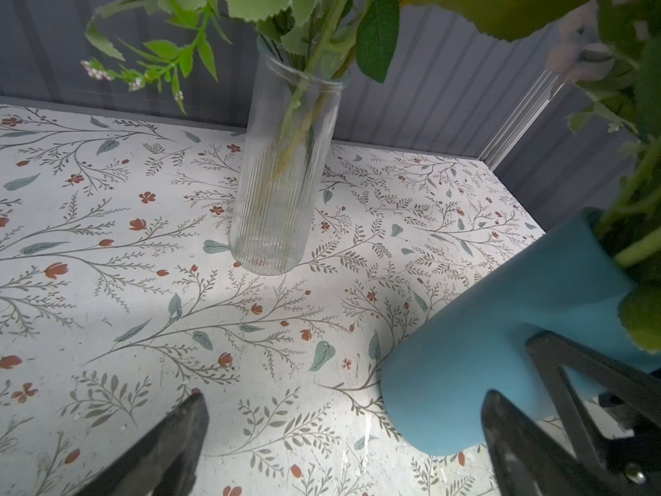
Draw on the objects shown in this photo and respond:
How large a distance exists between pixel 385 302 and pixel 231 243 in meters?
0.193

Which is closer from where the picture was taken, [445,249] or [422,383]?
[422,383]

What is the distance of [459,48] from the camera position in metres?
0.501

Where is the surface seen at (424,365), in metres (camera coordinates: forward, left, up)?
(0.216, -0.075, -0.087)

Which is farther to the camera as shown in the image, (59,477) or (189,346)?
(189,346)

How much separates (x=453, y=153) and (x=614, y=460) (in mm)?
687

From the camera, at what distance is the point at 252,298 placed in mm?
295

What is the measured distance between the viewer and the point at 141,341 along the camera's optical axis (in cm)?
24.2

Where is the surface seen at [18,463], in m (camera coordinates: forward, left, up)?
(0.184, 0.194, -0.126)

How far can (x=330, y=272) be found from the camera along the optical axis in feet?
1.128

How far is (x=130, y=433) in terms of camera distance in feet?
0.676

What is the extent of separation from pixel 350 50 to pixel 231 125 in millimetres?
368

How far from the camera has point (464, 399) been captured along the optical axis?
18.9 centimetres

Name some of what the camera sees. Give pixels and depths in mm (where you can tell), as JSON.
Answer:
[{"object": "glass vase", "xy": [285, 172]}, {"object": "blue vase", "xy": [482, 343], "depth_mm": 171}]

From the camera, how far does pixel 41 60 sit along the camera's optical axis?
0.366 meters

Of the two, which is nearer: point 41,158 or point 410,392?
point 410,392

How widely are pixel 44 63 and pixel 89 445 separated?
43.1 centimetres

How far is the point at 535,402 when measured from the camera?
16.0 cm
